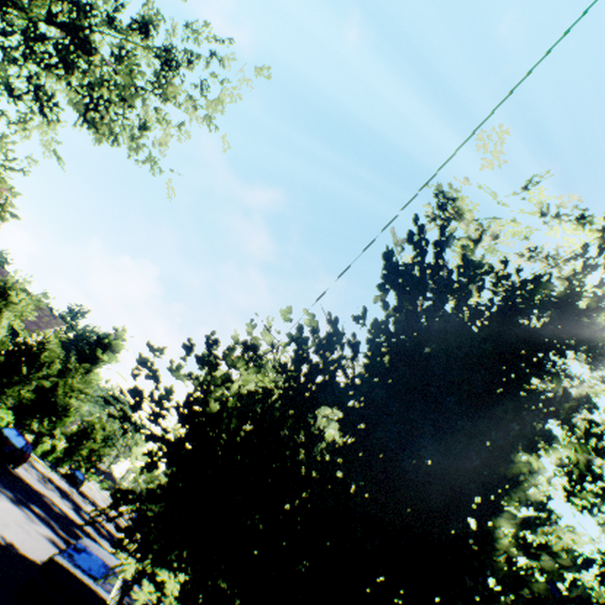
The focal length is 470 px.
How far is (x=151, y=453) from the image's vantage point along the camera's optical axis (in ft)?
11.4

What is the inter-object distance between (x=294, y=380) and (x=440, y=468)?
4.31 feet

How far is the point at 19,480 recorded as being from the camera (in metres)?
24.6

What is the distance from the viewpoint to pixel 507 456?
3638 mm

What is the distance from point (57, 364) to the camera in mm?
24740

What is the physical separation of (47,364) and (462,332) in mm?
25304

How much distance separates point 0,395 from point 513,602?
83.8ft

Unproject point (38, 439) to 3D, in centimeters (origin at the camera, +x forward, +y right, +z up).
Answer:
(4409, -2588, -1344)

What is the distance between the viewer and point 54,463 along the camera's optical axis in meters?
54.3

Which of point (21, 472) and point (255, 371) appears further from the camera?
point (21, 472)

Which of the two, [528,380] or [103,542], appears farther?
[103,542]

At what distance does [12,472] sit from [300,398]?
27977 mm

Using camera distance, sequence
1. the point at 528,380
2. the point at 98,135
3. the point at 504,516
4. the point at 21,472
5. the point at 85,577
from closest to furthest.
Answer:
1. the point at 504,516
2. the point at 528,380
3. the point at 85,577
4. the point at 98,135
5. the point at 21,472

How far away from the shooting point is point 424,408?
3411 millimetres

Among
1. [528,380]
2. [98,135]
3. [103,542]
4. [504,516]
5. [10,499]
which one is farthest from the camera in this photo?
[103,542]

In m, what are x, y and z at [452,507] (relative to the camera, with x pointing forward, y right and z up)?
(3.06, 0.95, -1.32)

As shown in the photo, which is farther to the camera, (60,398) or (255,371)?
(60,398)

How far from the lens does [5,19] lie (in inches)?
494

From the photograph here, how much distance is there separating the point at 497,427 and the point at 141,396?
9.08ft

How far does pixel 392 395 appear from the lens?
339 cm

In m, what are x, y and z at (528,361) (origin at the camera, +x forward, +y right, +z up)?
(4.08, 1.89, -0.51)

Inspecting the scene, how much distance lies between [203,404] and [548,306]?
3019mm

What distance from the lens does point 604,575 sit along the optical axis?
13.0 feet
